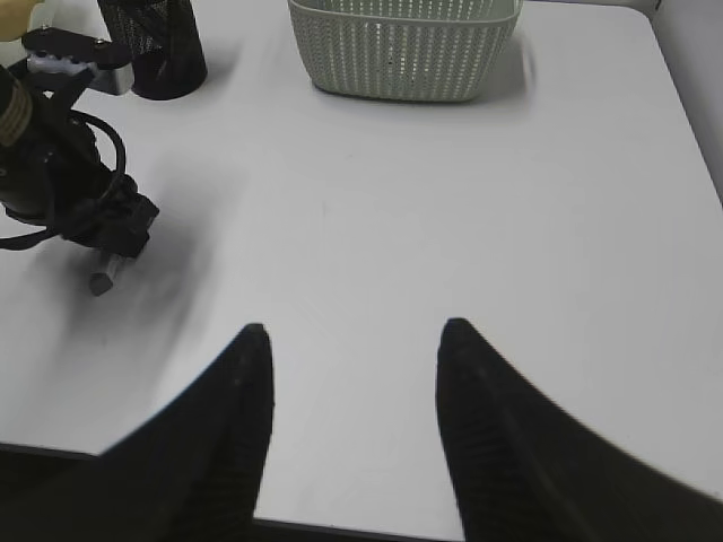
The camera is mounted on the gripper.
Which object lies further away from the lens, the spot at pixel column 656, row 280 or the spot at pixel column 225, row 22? spot at pixel column 225, row 22
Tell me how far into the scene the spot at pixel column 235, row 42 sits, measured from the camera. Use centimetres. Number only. 56.4
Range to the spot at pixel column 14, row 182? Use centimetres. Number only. 29.2
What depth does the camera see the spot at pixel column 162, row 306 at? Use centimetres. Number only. 37.7
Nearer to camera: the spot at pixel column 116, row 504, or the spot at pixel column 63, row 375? spot at pixel column 116, row 504
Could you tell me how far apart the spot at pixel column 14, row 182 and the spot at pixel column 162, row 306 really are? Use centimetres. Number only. 12.1
